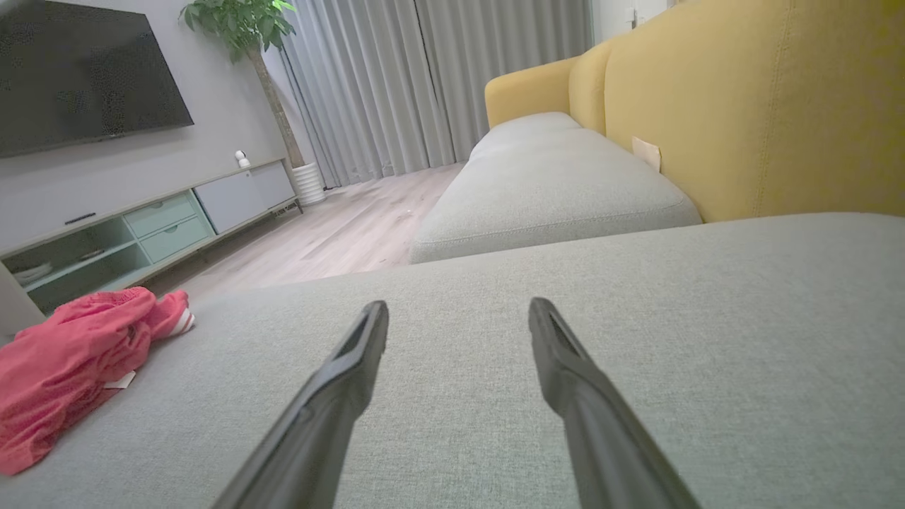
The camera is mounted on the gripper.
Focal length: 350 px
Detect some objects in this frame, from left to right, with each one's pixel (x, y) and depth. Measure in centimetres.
1. TV cabinet: [121, 249], 184.8 cm
2. gray curtain: [384, 88], 360.2 cm
3. yellow gray sofa: [768, 107], 45.9 cm

